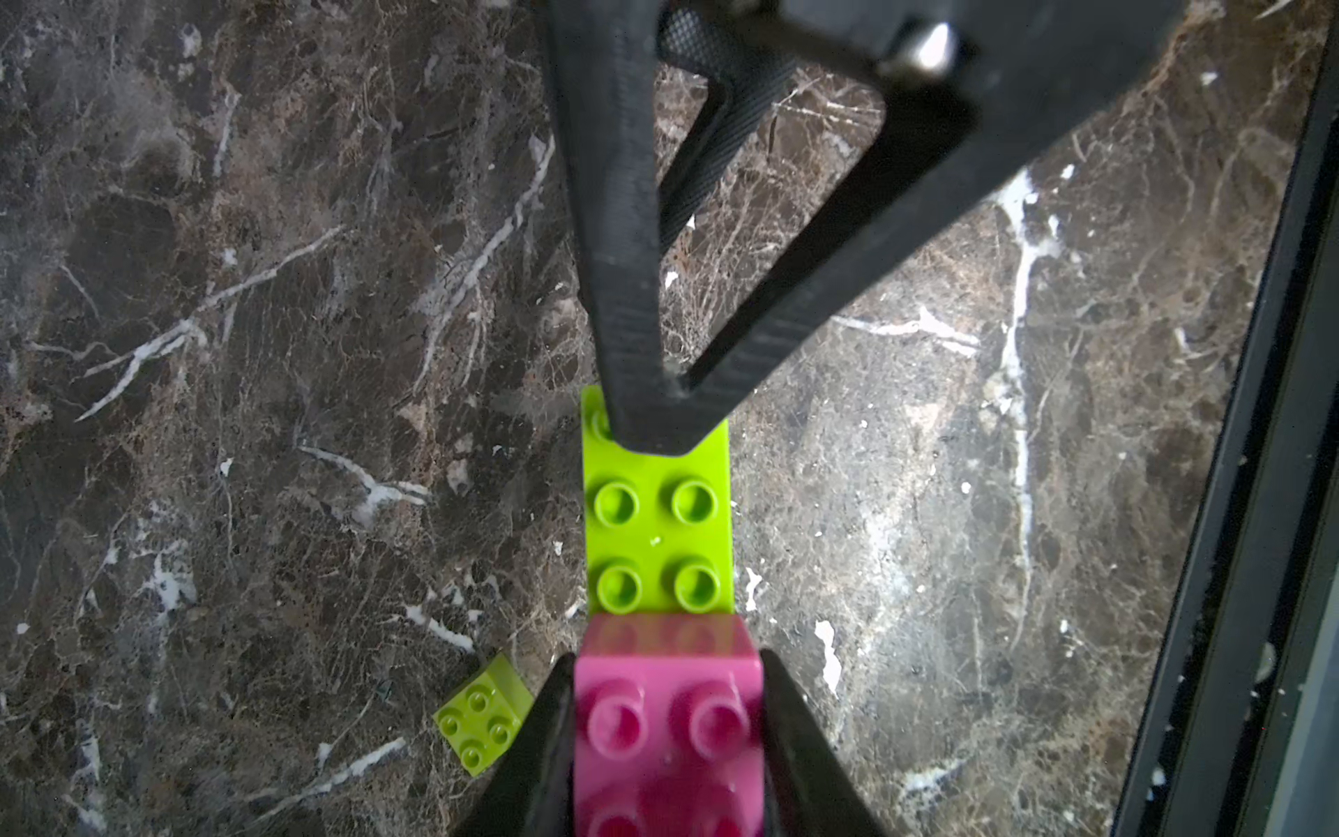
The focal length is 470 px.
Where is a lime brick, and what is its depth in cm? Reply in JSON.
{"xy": [657, 501], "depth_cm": 9.8}
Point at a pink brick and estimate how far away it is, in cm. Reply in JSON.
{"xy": [667, 768], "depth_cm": 7.7}
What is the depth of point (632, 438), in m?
0.084
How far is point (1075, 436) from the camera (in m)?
0.215
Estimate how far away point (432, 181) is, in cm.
23.7
